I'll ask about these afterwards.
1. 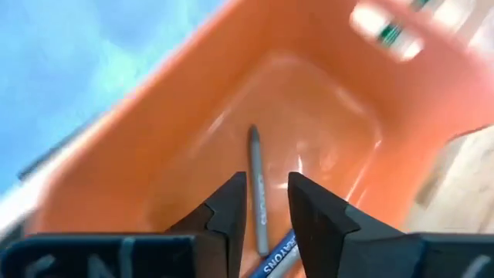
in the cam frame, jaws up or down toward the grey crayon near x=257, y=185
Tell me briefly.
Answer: Nudge it down.
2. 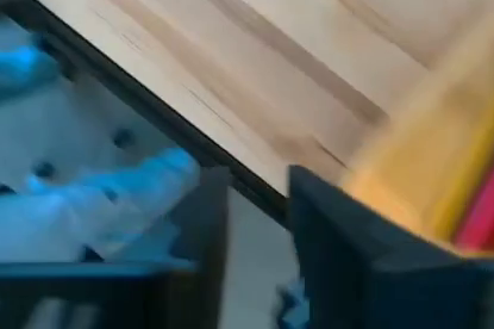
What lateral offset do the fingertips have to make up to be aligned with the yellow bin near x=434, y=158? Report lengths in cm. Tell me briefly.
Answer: Probably 12.5 cm right.
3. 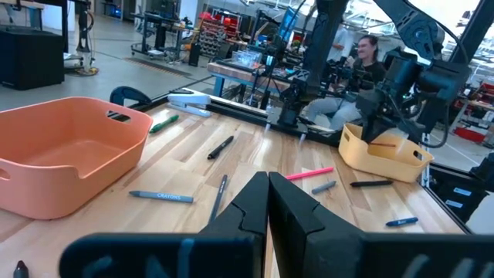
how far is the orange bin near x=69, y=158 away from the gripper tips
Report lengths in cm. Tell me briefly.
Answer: Around 39.4 cm to the orange bin near x=69, y=158.
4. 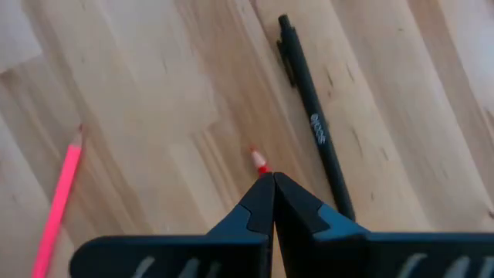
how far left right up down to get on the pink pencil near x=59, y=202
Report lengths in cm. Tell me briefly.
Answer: 13.8 cm left and 4.2 cm down.
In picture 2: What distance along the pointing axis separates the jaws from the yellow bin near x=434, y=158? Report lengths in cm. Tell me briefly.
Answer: Something like 12.9 cm.
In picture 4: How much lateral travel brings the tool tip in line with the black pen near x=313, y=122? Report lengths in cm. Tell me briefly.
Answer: Just about 2.8 cm right.
